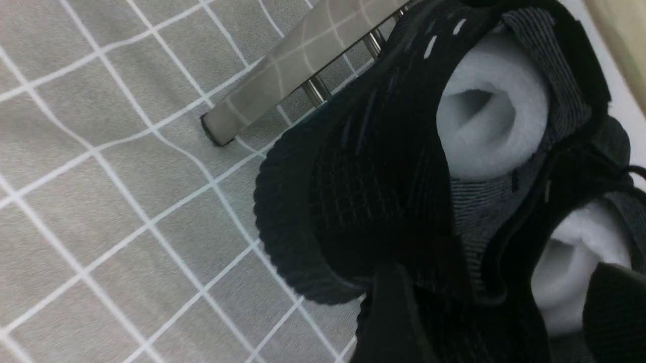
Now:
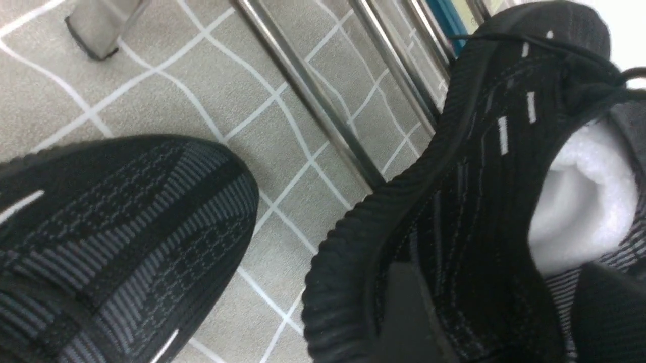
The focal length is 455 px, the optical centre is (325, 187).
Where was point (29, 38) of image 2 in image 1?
[175, 129]
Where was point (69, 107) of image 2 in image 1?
[200, 178]
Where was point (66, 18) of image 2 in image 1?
[201, 116]
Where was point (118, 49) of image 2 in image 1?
[233, 139]
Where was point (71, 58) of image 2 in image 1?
[202, 144]
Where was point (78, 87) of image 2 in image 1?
[206, 165]
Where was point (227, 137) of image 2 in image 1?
hidden
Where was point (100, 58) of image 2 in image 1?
[221, 144]
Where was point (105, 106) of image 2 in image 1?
[223, 178]
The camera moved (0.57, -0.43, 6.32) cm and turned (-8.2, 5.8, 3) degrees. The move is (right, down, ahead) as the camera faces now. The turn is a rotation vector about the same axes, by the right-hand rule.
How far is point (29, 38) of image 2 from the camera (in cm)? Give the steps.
Match in image 1: (175, 129)
Lens distortion: small
Without the rotation = (175, 129) rotated by (8.2, -5.8, -3) degrees = (112, 67)
Parallax in x = 112 - 29 = 83 px
Pixels from centre = 112 - 325 = -213 px
Depth = (focal length * move right - pixels from centre * move ahead) / parallax = (455 * 0.57 - (-213) * 6.32) / 83 = (259.35 - (-1346.16)) / 83 = 1605.51 / 83 = 19.3 cm
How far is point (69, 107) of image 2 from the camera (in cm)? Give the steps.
Match in image 1: (200, 178)
Lens distortion: small
Without the rotation = (200, 178) rotated by (8.2, -5.8, -3) degrees = (145, 119)
Parallax in x = 145 - 69 = 76 px
Pixels from centre = 145 - 325 = -180 px
Depth = (focal length * move right - pixels from centre * move ahead) / parallax = (455 * 0.57 - (-180) * 6.32) / 76 = (259.35 - (-1137.6)) / 76 = 1396.95 / 76 = 18.4 cm
